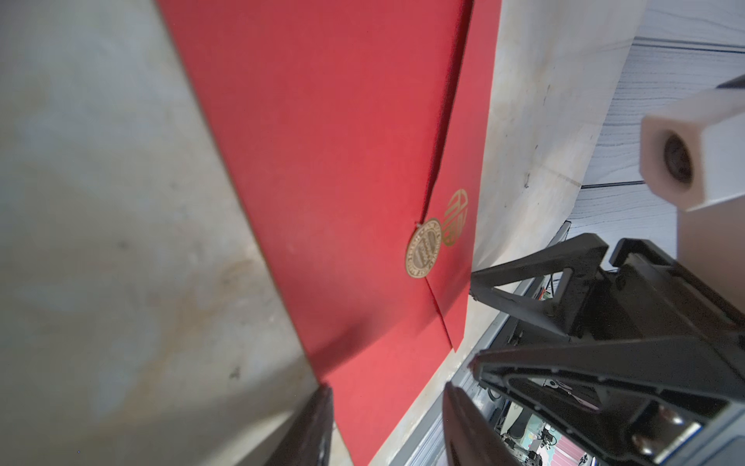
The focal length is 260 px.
Operator: Sideways direction to move the gripper away from the gold emblem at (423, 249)?
Robot: Left.
Operator: Down or up — which way should the gripper shift in the frame to retreat from the gold emblem?
Robot: Down.
Operator: Hey, in this wrist-cam shot, is the red envelope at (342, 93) down or up from the gold emblem?
Robot: Up.
Operator: The red envelope is the target. Does the gold emblem need to go farther from the camera or closer to it to reach it? Answer with one word.
Robot: Closer.
